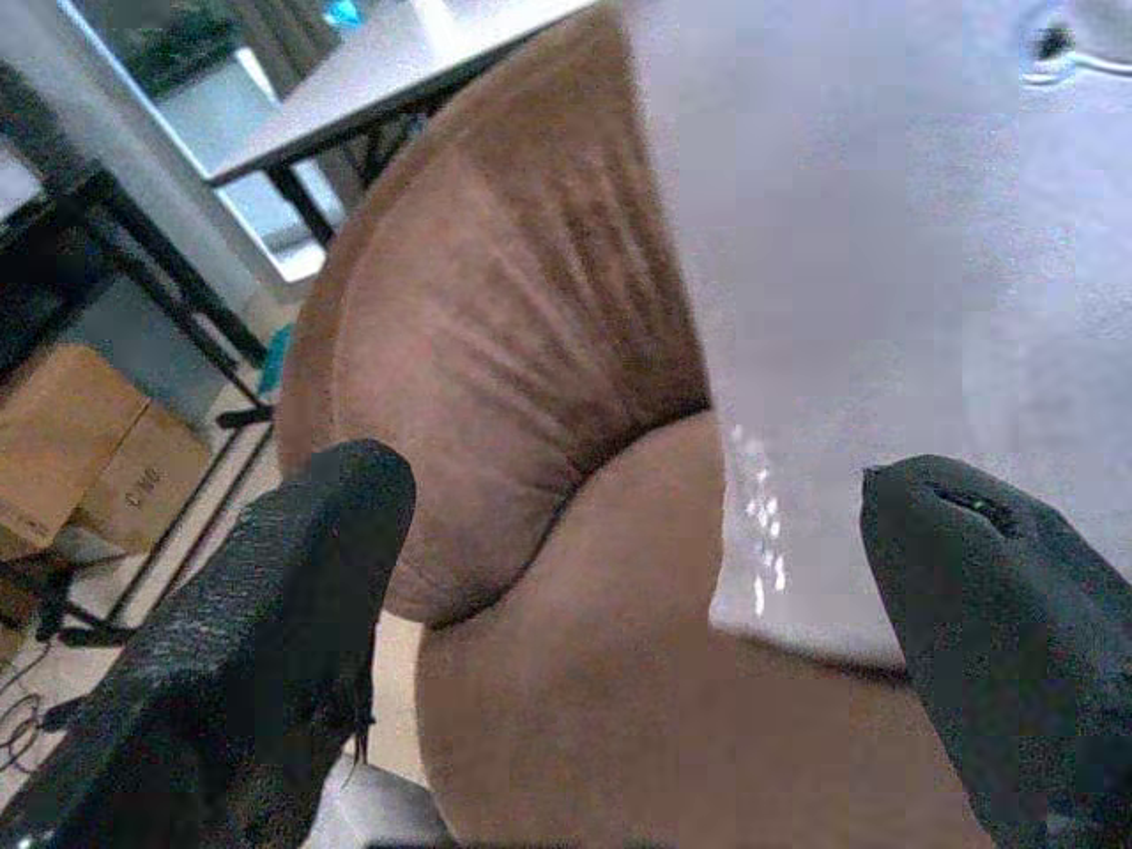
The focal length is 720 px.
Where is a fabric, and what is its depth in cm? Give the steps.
Position in the image: (492, 328)
Opposite edges: (380, 181), (625, 444)
Span in pixels = √((625 − 380)² + (444 − 181)²) = 359 px
Actual span ≈ 35.9 cm
Depth = focal length × actual span / span in pixels = 720 × 35.9 / 359 = 72.0 cm
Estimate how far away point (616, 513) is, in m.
0.706
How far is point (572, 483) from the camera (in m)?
0.757
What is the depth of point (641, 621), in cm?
59.1
